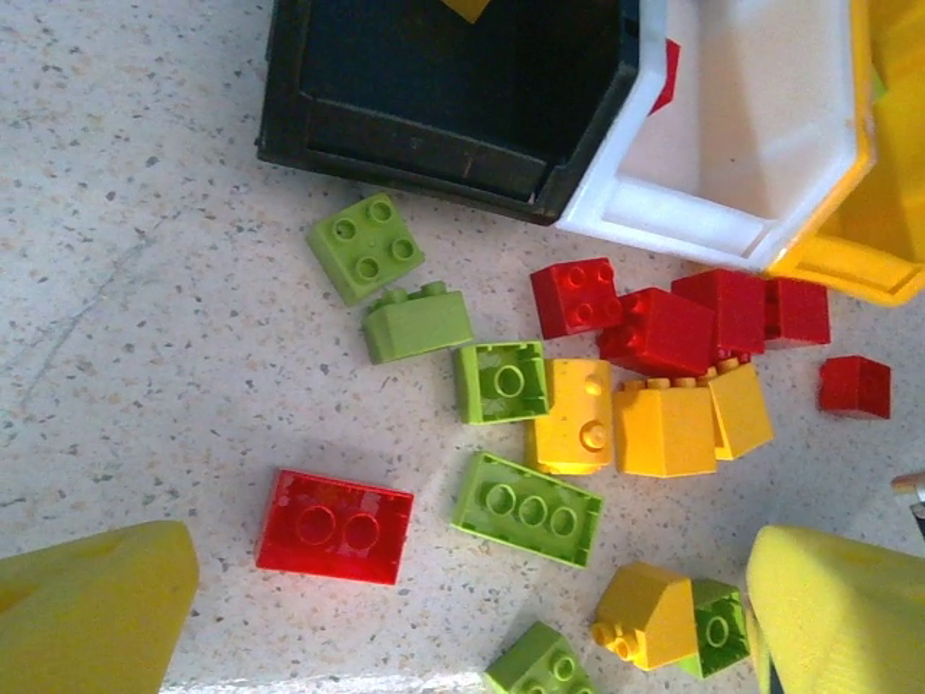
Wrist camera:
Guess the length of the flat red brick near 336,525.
approximately 0.048 meters
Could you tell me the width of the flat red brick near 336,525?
approximately 0.033 meters
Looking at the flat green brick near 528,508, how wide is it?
approximately 0.032 meters
